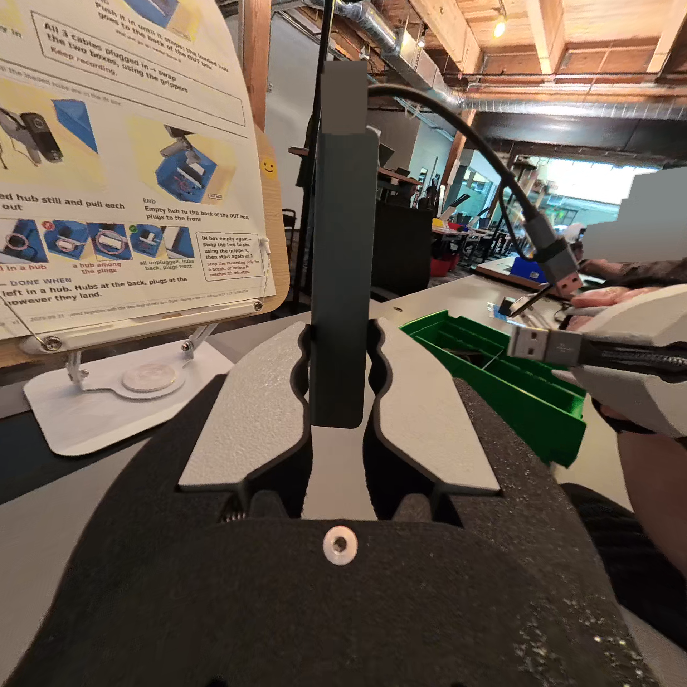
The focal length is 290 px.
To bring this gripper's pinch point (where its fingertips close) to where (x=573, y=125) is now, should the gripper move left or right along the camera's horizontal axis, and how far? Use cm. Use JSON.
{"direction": "right", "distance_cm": 383.4}

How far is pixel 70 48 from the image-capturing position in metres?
0.225

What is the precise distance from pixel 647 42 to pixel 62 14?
22.079 feet

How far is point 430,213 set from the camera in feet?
5.338

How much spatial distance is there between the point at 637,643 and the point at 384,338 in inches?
14.98

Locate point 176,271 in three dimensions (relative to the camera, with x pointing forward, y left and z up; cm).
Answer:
(29.9, 17.3, 7.4)

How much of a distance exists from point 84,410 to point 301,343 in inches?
14.73

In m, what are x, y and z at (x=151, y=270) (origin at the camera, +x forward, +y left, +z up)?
(0.282, 0.188, 0.071)

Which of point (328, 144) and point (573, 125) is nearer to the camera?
point (328, 144)

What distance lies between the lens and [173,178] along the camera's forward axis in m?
0.289

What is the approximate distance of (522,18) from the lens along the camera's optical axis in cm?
397.6

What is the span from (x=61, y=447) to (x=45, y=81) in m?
0.317

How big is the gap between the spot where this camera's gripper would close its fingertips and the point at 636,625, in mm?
393

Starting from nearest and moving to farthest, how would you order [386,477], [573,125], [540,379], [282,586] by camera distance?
[282,586] < [386,477] < [540,379] < [573,125]

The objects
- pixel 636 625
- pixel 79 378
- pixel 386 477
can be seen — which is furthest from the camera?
pixel 79 378

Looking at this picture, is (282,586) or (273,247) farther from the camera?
(273,247)

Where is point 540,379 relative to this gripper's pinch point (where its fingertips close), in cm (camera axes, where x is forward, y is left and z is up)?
(38.5, -36.3, -7.4)

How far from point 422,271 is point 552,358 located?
166.2cm

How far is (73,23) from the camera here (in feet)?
0.739

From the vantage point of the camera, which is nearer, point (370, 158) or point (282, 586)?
point (282, 586)

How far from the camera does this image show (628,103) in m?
4.011

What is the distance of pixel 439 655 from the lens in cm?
3.9

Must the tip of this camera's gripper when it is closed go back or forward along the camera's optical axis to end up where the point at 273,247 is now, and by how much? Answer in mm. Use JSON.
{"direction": "forward", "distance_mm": 249}

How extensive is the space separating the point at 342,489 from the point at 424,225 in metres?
1.604

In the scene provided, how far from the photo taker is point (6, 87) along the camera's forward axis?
0.202 meters

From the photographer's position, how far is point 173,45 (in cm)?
28.1

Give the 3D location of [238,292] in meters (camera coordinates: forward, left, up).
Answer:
(0.354, 0.129, 0.062)
